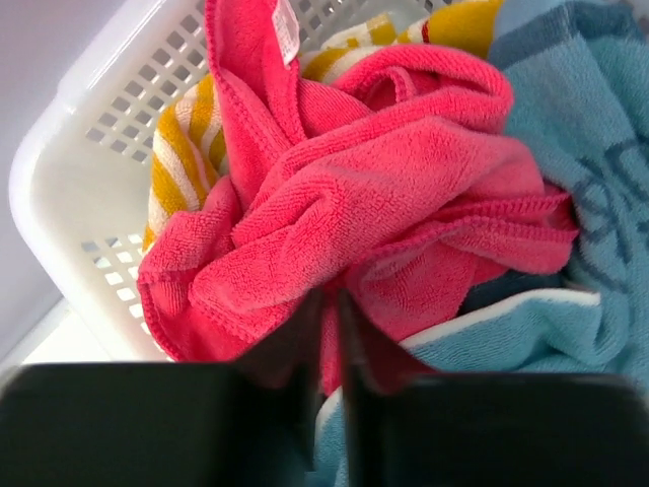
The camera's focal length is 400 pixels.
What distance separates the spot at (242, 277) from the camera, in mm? 157 mm
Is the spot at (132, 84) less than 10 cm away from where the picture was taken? no
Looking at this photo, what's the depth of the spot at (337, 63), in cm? 19.9 cm
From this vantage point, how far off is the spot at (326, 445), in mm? 170 mm
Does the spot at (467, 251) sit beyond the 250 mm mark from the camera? no
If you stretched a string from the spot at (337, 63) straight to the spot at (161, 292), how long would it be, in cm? 13.9 cm
